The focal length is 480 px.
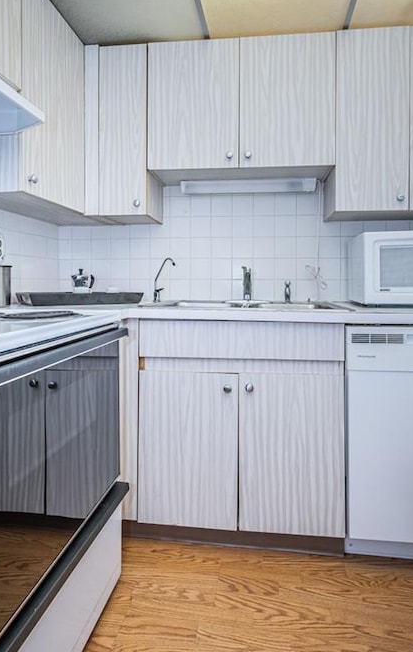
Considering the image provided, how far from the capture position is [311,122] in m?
2.10

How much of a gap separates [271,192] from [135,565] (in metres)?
1.77

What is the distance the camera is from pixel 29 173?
177 cm

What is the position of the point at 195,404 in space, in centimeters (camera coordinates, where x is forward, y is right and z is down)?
(193, -4, 31)

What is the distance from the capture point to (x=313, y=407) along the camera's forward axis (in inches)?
72.6

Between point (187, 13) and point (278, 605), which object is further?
point (187, 13)

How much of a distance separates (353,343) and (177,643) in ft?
3.72

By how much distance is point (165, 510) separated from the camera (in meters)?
1.96

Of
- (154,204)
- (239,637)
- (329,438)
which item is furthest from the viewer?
(154,204)

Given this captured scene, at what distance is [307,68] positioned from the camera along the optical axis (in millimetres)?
2083

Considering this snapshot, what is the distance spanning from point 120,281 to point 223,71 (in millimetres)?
1169

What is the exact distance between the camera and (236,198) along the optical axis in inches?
98.3

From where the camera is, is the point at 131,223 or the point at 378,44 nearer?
the point at 378,44

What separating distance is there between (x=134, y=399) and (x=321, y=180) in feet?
4.71

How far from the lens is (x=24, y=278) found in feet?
7.57

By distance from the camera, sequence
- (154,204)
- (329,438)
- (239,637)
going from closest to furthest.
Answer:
(239,637) < (329,438) < (154,204)

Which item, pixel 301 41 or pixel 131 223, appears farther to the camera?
pixel 131 223

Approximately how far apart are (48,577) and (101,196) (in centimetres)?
164

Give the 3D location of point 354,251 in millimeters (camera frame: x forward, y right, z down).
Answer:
(2266, 713, -360)

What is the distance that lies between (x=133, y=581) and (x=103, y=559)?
275 mm

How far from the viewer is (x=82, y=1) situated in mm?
1909

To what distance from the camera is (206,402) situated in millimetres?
1920

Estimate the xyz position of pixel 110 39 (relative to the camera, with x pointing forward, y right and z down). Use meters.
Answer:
(2.21, -0.45, -1.35)
